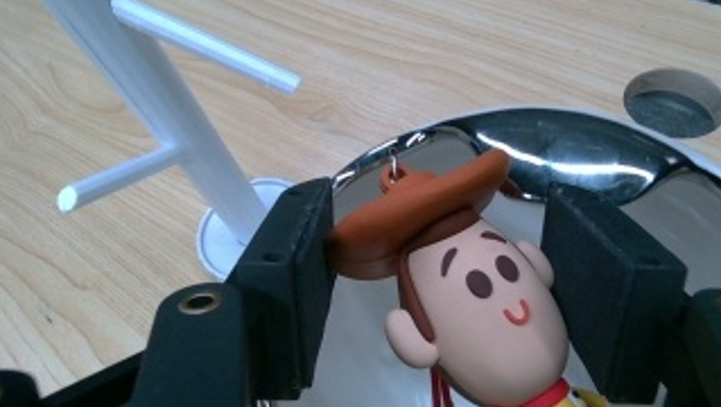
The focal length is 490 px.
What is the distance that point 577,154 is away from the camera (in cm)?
10.4

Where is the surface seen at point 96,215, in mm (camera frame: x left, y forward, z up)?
(148, 288, -7)

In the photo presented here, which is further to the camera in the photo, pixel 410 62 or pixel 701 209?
pixel 410 62

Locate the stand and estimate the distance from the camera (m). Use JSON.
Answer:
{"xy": [148, 78], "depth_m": 0.155}

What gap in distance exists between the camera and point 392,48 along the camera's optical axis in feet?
1.019

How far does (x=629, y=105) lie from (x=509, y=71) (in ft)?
0.224

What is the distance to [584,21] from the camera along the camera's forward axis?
0.942 ft

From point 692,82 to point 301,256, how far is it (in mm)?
266

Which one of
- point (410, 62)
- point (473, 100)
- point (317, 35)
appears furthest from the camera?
point (317, 35)

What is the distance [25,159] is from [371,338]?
0.907 feet

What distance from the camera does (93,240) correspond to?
0.278 metres

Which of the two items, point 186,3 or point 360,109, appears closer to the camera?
point 360,109

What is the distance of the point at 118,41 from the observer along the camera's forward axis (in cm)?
14.4

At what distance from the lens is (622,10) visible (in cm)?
28.5

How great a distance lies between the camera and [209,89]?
0.327 m

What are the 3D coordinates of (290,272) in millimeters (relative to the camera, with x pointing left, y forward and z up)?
(10, 75, -10)

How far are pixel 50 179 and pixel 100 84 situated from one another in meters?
0.080

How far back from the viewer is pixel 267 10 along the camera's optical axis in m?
0.361
